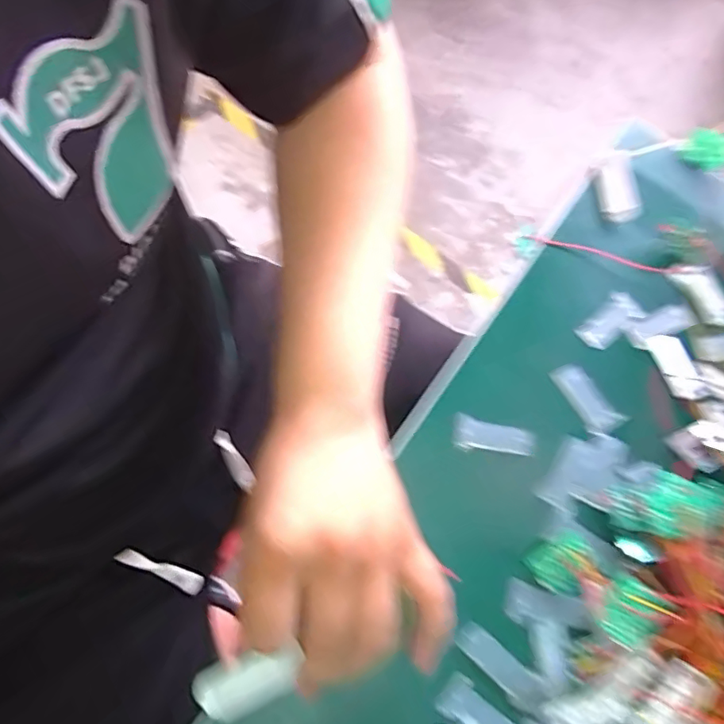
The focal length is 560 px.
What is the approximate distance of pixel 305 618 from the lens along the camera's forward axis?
27.5cm

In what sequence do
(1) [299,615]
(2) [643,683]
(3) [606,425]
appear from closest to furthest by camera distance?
(1) [299,615]
(2) [643,683]
(3) [606,425]

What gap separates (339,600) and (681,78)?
171.9 cm

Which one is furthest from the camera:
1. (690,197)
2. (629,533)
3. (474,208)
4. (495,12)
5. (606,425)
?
(495,12)

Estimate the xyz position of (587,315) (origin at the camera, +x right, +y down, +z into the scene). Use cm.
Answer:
(16.4, -3.4, 41.1)

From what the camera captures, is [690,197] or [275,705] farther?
[690,197]

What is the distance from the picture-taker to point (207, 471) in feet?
1.516

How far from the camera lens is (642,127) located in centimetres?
47.3

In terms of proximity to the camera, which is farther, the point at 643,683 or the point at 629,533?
the point at 629,533

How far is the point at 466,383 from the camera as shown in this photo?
40.0cm

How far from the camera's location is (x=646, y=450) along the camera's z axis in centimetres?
37.3

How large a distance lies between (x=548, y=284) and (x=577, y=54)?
4.735ft

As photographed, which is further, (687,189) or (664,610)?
(687,189)

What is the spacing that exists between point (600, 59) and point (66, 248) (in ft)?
5.588

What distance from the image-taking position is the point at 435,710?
0.316 metres

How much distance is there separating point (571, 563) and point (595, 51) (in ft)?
5.378

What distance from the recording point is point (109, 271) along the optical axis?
262 millimetres

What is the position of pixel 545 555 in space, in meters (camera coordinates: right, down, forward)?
(0.112, 0.117, 0.342)

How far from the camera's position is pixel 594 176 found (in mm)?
448

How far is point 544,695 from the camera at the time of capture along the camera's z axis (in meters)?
0.320

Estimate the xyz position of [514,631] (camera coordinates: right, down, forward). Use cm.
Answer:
(9.0, 15.9, 33.2)

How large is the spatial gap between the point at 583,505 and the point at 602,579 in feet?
0.149

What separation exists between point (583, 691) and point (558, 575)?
0.060 meters
